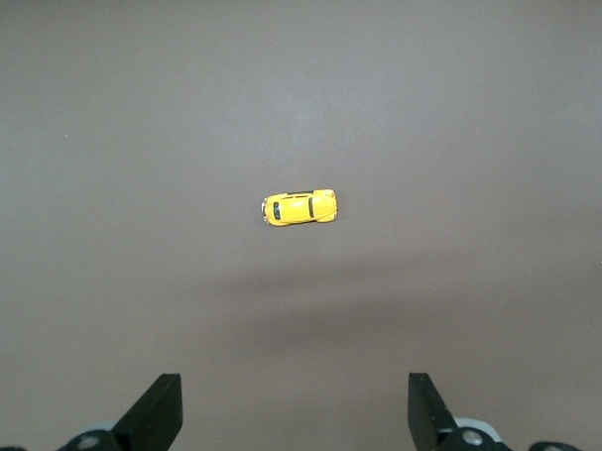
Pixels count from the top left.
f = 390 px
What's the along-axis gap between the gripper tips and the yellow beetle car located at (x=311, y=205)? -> 40.0 centimeters
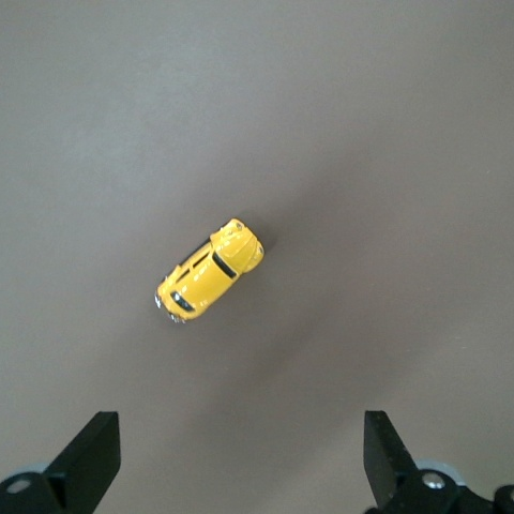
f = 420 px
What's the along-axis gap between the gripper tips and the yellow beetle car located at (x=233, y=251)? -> 21.7 centimeters
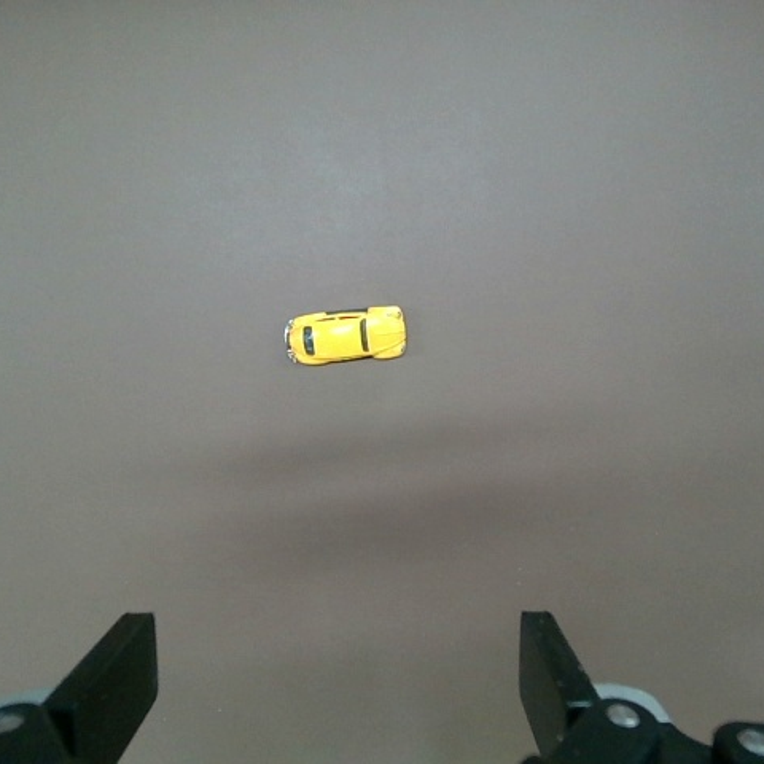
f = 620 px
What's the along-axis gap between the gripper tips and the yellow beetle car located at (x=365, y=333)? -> 39.8 centimeters
